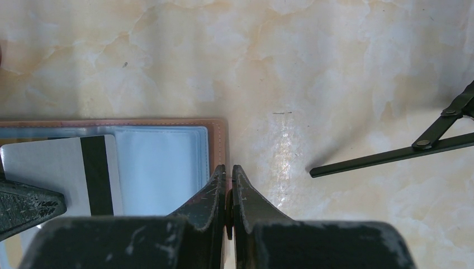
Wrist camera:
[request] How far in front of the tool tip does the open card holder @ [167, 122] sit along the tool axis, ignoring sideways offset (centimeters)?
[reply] 2.8 centimeters.
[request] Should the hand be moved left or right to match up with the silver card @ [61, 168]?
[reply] Left.
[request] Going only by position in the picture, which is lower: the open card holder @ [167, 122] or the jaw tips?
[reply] The jaw tips.
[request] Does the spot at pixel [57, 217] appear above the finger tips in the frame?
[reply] No.
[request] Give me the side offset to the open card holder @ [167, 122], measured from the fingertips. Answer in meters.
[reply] Left 0.041 meters.
